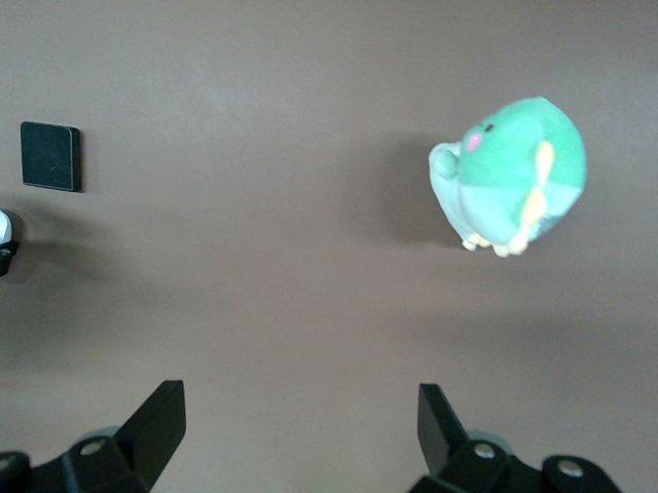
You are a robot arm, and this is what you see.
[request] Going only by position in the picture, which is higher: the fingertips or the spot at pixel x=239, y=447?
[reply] the fingertips
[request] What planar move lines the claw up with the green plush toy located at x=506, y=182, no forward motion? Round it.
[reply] 6in right and 4in up
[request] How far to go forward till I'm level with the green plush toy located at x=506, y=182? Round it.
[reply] approximately 7in
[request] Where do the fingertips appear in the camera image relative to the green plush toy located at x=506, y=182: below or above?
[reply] below
